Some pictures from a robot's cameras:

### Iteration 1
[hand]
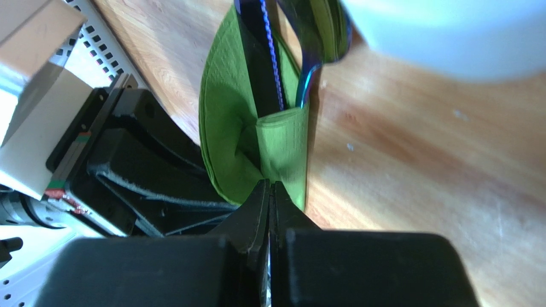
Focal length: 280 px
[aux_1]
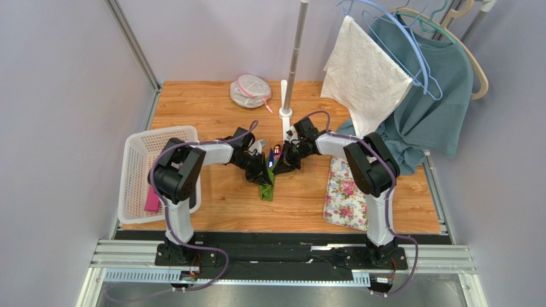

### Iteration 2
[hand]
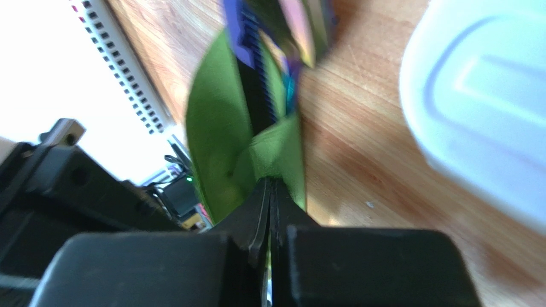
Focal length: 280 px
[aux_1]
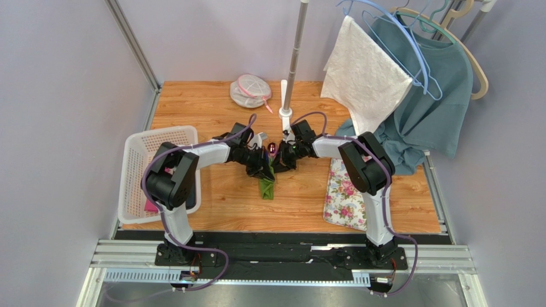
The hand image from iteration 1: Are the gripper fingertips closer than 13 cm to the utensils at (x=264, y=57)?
Yes.
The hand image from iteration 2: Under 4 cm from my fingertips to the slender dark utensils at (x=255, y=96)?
No.
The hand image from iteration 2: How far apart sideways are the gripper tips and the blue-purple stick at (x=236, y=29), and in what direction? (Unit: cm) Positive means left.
1.0
